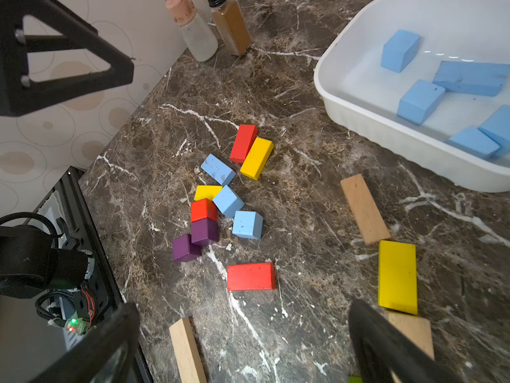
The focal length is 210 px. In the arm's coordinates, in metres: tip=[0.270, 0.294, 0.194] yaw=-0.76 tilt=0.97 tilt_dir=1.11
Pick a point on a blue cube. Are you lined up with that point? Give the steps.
Blue cube: at (400, 48)
Going straight down, the gripper lands at: (307, 304)
Error right in the image ≈ 0.154 m
Error up in the image ≈ 0.275 m
Image right, in the arm's axes = (cos(yaw), sin(yaw)) = (cos(-0.76), sin(-0.76)) = (0.725, -0.689)
Image up, in the arm's axes = (-sin(yaw), cos(yaw)) = (0.689, 0.725)
Move = error right × image right + error up × image up = 0.154 × (0.725, -0.689) + 0.275 × (0.689, 0.725) = (0.301, 0.093) m
Goal = tip + move = (0.270, 0.294) + (0.301, 0.093) = (0.571, 0.387) m
Distance to move = √(0.301² + 0.093²) = 0.315 m
Lined up (within 0.02 m)? 0.315 ≥ 0.02, so no
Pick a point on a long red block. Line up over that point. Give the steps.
Long red block: at (251, 275)
Going straight down, the gripper lands at: (307, 304)
Error right in the image ≈ -0.063 m
Error up in the image ≈ 0.030 m
Image right, in the arm's axes = (cos(yaw), sin(yaw)) = (cos(-0.76), sin(-0.76)) = (0.725, -0.689)
Image up, in the arm's axes = (-sin(yaw), cos(yaw)) = (0.689, 0.725)
Move = error right × image right + error up × image up = -0.063 × (0.725, -0.689) + 0.030 × (0.689, 0.725) = (-0.025, 0.065) m
Goal = tip + move = (0.270, 0.294) + (-0.025, 0.065) = (0.245, 0.359) m
Distance to move = √((-0.025)² + 0.065²) = 0.070 m
Lined up to begin with (within 0.02 m)? 0.070 ≥ 0.02, so no
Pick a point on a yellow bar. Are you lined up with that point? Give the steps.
Yellow bar: at (262, 146)
Going straight down, the gripper lands at: (307, 304)
Error right in the image ≈ -0.042 m
Error up in the image ≈ 0.203 m
Image right, in the arm's axes = (cos(yaw), sin(yaw)) = (cos(-0.76), sin(-0.76)) = (0.725, -0.689)
Image up, in the arm's axes = (-sin(yaw), cos(yaw)) = (0.689, 0.725)
Move = error right × image right + error up × image up = -0.042 × (0.725, -0.689) + 0.203 × (0.689, 0.725) = (0.109, 0.176) m
Goal = tip + move = (0.270, 0.294) + (0.109, 0.176) = (0.379, 0.470) m
Distance to move = √(0.109² + 0.176²) = 0.207 m
Lined up (within 0.02 m)? 0.207 ≥ 0.02, so no
